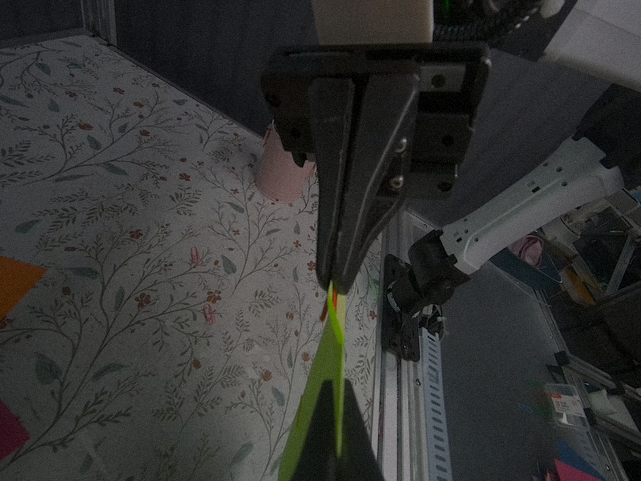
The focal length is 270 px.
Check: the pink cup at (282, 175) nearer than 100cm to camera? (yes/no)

yes

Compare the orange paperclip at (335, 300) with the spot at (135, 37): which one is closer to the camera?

the orange paperclip at (335, 300)

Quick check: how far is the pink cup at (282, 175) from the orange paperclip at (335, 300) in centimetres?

~40.4cm

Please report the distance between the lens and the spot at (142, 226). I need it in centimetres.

~37.6cm

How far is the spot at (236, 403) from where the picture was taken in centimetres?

~30.2cm

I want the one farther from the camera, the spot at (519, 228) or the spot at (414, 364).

the spot at (414, 364)

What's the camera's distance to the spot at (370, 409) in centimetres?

~36.1cm

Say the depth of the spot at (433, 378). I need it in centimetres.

~43.4cm

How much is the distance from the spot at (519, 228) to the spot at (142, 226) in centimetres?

~50.2cm

